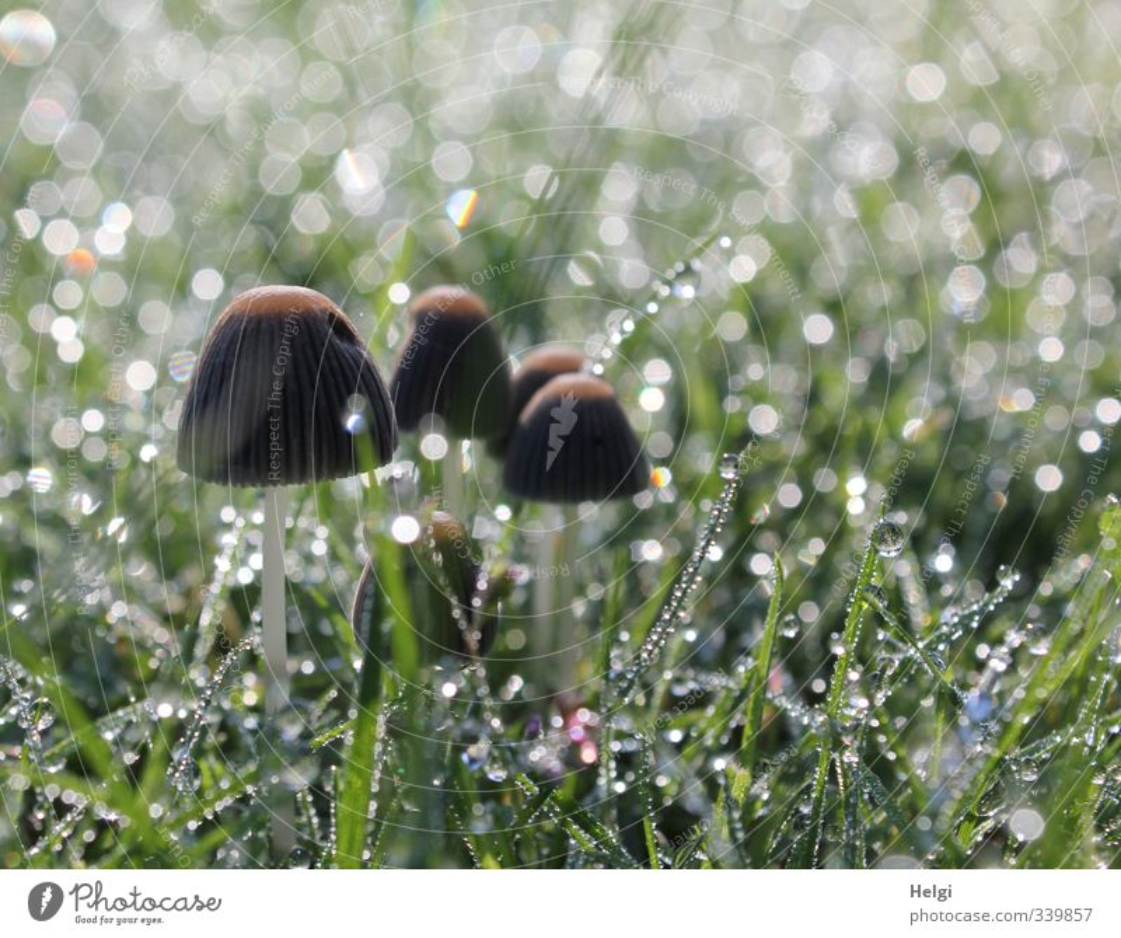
The width across the mushroom at x=283, y=421 works out to 1.9 cm.
The width across the white mushroom stem at x=278, y=659 works out to 0.2 cm.
From where the picture was taken, the white mushroom stem at x=278, y=659 is about 16.0 cm away.
The blade of grass with dew at x=835, y=708 and the white mushroom stem at x=278, y=659 are 5.2 cm apart.
